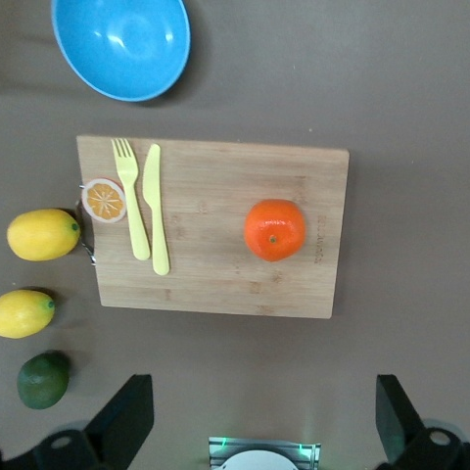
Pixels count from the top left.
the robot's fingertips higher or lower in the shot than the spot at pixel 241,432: higher
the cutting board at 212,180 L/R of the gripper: left
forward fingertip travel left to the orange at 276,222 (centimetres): 27
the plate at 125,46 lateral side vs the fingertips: left
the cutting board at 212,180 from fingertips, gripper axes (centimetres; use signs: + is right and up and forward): [-8, +11, +32]
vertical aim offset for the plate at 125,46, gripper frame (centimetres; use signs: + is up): +25
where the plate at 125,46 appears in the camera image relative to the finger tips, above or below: above
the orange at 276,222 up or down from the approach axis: up
